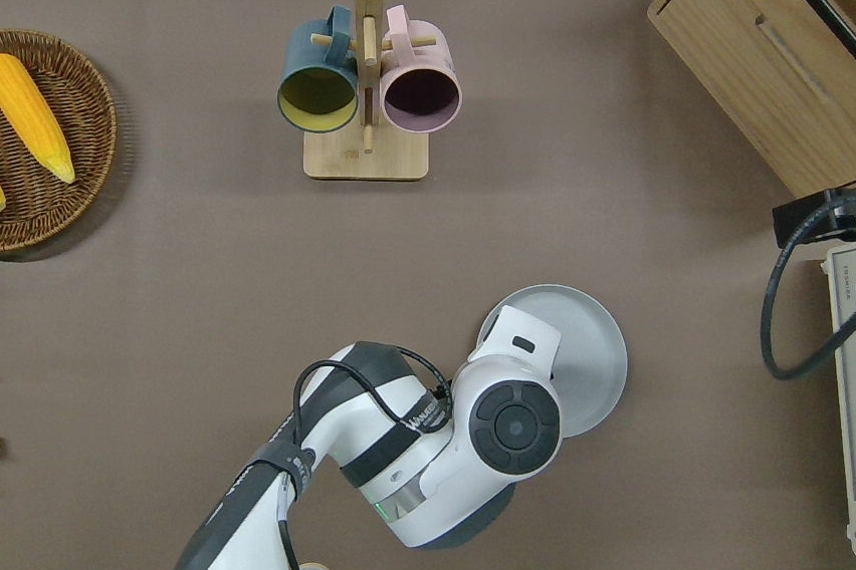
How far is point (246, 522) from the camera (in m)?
0.45
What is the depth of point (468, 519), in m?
0.54
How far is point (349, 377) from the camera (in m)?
0.55
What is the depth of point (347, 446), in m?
0.55
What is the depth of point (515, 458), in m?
0.51
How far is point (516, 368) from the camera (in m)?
0.54
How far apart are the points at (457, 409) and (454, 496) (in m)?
0.06
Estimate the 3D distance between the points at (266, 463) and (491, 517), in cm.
19.1
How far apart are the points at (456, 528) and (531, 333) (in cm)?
20.1
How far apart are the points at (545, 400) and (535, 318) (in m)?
0.16
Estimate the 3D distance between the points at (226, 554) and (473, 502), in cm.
19.3
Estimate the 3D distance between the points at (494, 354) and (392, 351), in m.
0.11
